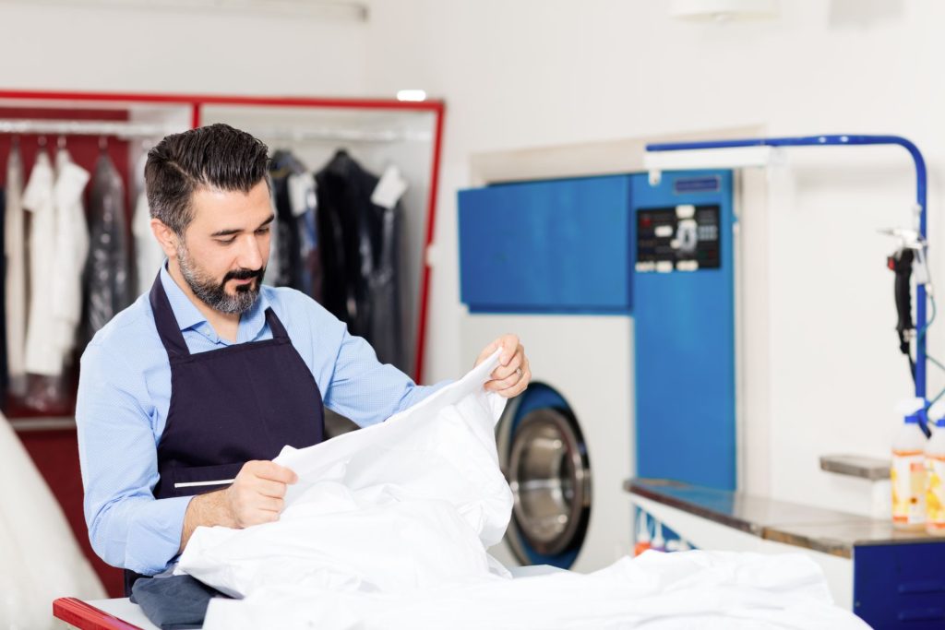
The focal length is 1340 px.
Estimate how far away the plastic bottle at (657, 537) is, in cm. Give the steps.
Edge pixels: (658, 521), (657, 550)
Real size: about 8.8 cm
Size in the image = sqrt((658 - 657)^2 + (550 - 521)^2) = 29 px
Distance from the camera = focal length * real size / size in the image = 1340 * 8.8 / 29 = 406.6 cm
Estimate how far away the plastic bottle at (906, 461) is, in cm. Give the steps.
Edge pixels: (909, 399), (908, 525)
Real size: about 29.7 cm
Size in the image = sqrt((909 - 908)^2 + (525 - 399)^2) = 126 px
Distance from the camera = focal length * real size / size in the image = 1340 * 29.7 / 126 = 315.9 cm
